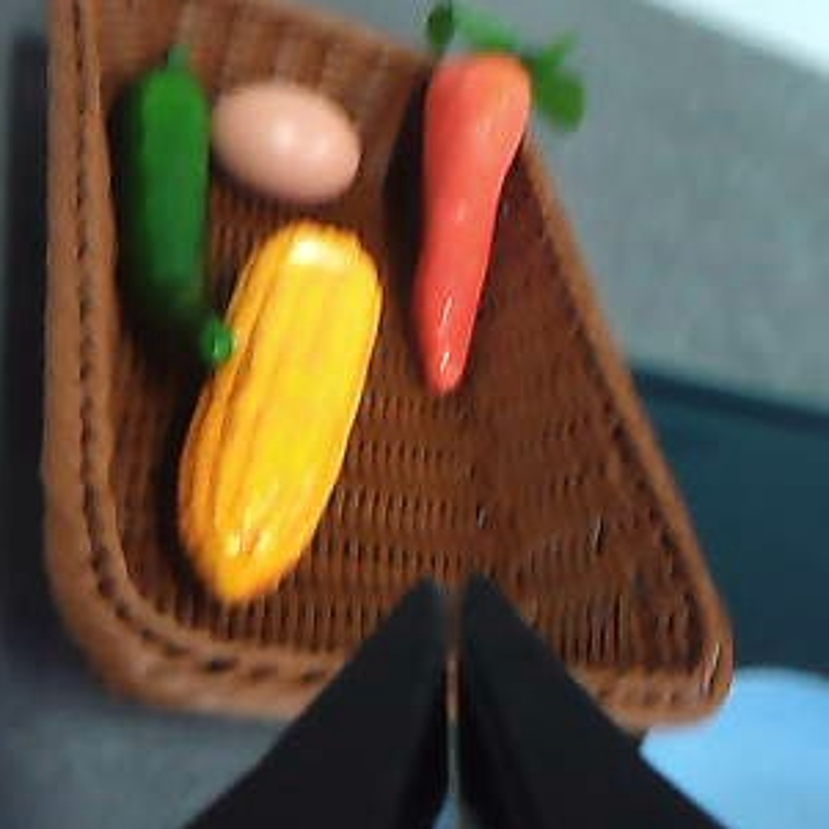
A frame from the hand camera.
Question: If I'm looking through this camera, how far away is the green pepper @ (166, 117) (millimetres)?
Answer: 437 millimetres

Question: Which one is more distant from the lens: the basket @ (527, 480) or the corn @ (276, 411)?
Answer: the basket

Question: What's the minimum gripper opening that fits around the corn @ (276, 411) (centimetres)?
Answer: 4.2 centimetres

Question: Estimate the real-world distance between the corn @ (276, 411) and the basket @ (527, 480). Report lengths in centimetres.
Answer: 11.2 centimetres

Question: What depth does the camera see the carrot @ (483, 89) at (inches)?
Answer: 19.2 inches

